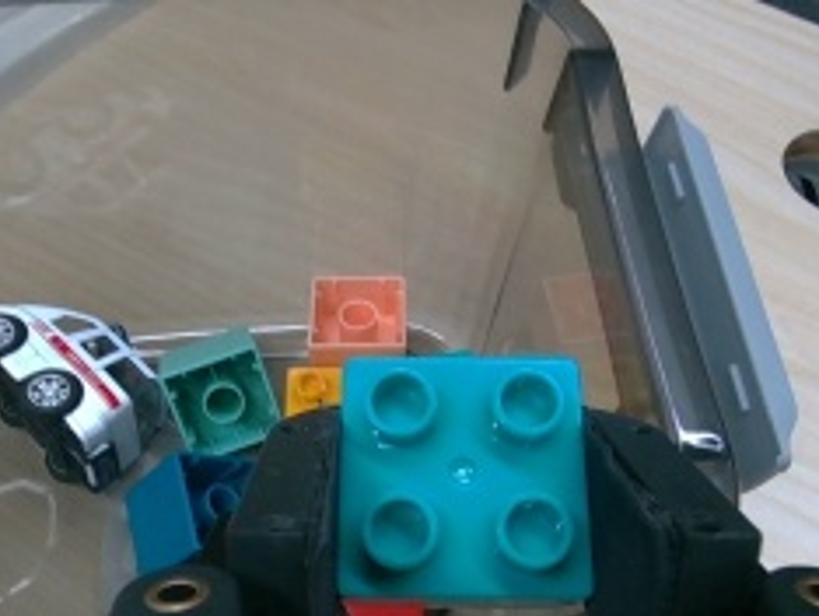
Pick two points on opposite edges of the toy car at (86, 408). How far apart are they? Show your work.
Real size ≈ 6.1 cm
Opposite edges: (14, 304), (128, 468)
Size in pixels = √((128 − 14)² + (468 − 304)²) = 200 px
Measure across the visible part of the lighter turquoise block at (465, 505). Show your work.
Real size ≈ 3.2 cm
Opposite edges: (465, 358), (465, 600)
Size in pixels = 600 − 358 = 242 px
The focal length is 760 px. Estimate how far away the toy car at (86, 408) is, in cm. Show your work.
Depth = focal length × real size / size in pixels = 760 × 6.1 / 200 = 23.2 cm
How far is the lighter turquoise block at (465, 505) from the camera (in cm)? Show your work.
Depth = focal length × real size / size in pixels = 760 × 3.2 / 242 = 10.0 cm
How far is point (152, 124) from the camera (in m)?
0.327
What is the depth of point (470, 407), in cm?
9.9
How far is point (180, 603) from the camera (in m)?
0.069
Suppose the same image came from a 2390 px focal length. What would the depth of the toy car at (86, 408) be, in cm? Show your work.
Depth = focal length × real size / size in pixels = 2390 × 6.1 / 200 = 72.9 cm
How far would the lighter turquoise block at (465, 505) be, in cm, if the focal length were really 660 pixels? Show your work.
Depth = focal length × real size / size in pixels = 660 × 3.2 / 242 = 8.7 cm
